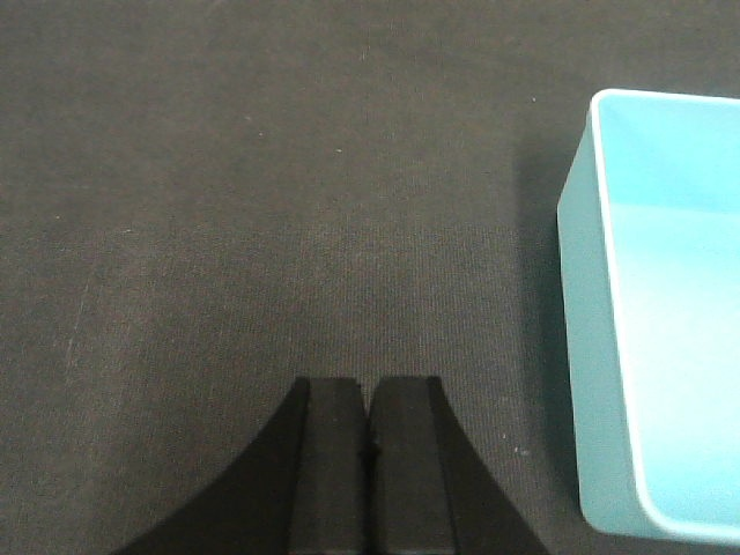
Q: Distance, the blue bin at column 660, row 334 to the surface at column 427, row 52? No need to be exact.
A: 29 cm
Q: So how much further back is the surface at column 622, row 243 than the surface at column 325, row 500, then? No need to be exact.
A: 33 cm
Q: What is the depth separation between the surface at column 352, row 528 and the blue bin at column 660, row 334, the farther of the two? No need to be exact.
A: 30 cm
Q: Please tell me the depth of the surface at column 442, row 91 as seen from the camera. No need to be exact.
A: 47 cm
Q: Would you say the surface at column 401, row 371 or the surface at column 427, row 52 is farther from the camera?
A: the surface at column 427, row 52
